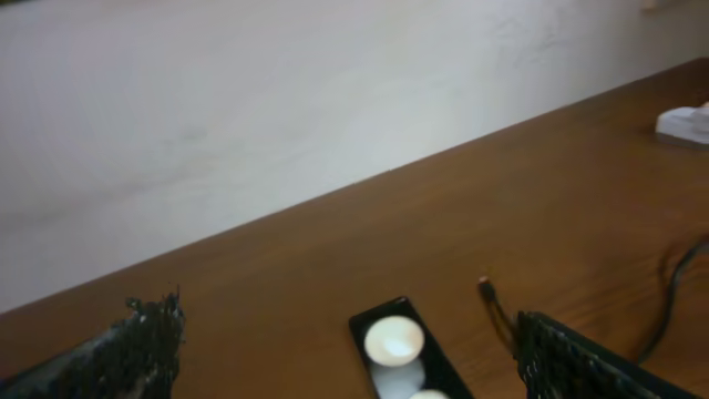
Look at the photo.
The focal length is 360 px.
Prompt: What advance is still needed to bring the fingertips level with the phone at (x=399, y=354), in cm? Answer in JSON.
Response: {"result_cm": 16.3}

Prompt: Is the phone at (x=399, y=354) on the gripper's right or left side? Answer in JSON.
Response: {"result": "right"}

